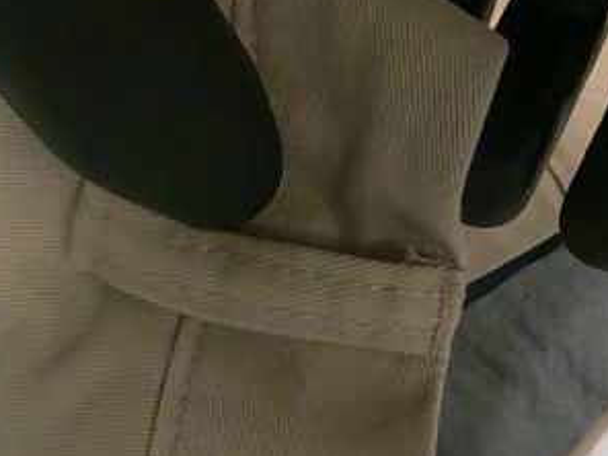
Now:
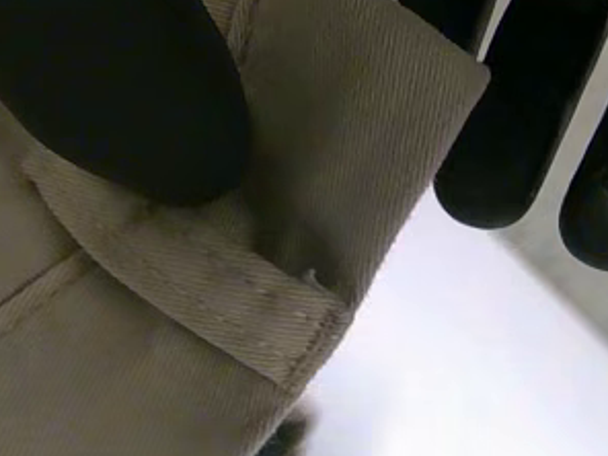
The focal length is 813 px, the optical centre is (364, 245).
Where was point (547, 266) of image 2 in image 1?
out of view
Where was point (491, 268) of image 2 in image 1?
out of view
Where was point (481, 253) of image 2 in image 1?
out of view
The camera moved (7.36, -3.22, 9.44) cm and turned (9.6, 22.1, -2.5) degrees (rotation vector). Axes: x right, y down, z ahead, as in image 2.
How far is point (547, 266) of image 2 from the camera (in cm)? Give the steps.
Match in image 1: out of view, so can't triangulate
Depth ≈ 62.0 cm
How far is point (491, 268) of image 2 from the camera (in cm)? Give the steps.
Match in image 1: out of view, so can't triangulate
Depth ≈ 57.2 cm
